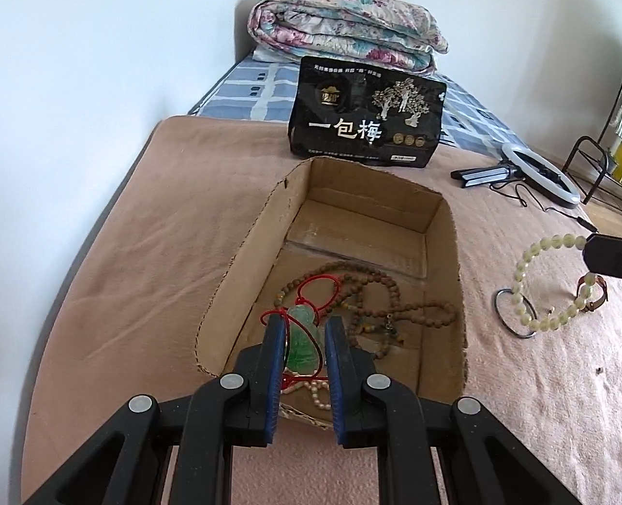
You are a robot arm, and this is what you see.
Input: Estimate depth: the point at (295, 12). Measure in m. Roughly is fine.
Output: That's 0.76 metres.
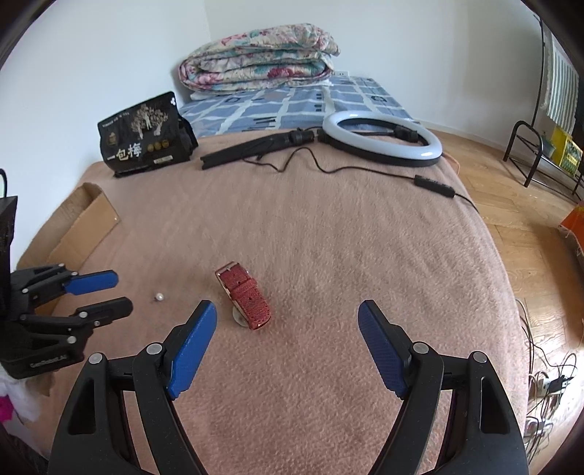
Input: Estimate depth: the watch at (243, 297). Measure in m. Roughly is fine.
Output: That's 0.15 metres.
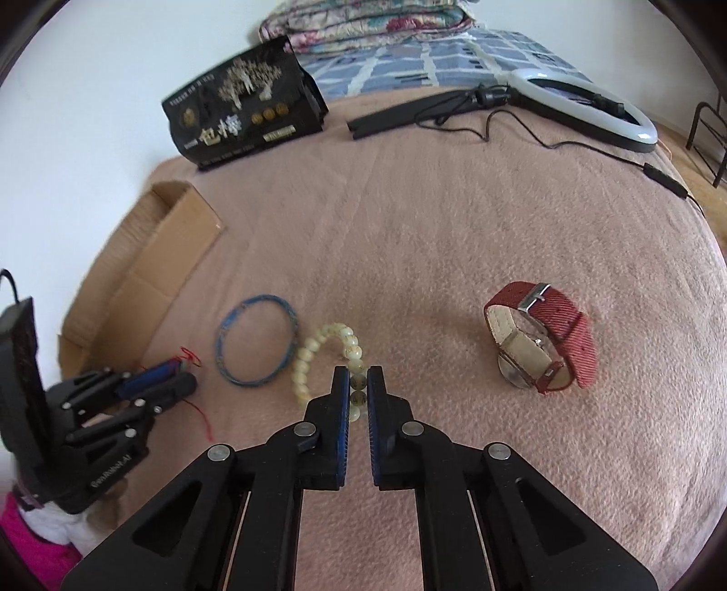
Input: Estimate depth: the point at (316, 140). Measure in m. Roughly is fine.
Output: That's 0.31 metres.
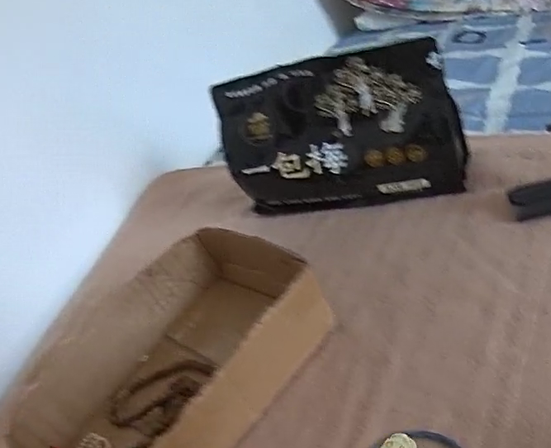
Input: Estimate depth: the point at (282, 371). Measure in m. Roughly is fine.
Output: That's 0.35 metres.
